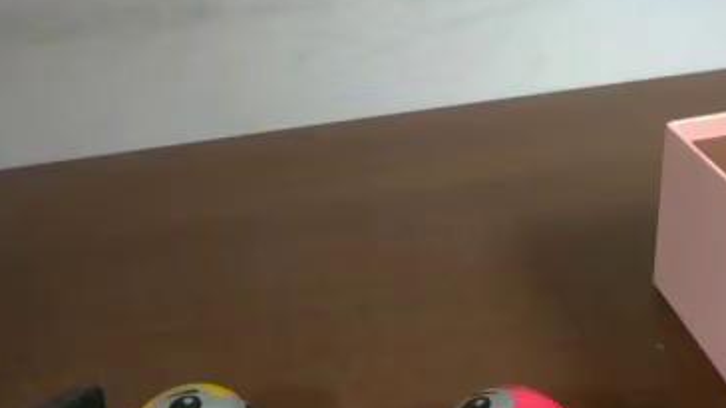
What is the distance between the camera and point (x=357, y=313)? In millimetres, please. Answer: 387
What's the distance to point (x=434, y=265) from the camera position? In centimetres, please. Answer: 41.1
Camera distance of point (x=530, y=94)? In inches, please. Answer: 24.4
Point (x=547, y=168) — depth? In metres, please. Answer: 0.494
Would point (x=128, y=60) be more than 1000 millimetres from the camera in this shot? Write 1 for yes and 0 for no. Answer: 0
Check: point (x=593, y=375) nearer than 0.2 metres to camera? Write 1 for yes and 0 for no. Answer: 0
